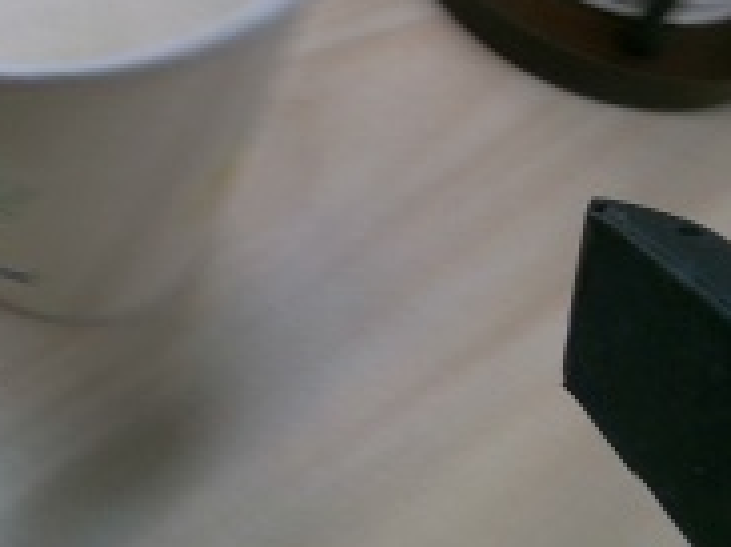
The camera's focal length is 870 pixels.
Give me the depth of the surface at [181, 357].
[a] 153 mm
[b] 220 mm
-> a
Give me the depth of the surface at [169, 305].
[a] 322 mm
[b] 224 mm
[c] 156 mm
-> c
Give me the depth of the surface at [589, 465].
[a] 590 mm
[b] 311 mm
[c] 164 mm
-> c
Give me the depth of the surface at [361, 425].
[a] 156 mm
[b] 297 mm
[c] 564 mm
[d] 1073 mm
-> a
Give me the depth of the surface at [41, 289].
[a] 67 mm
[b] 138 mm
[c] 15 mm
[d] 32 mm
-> b
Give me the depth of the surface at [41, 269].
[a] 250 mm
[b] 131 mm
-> b
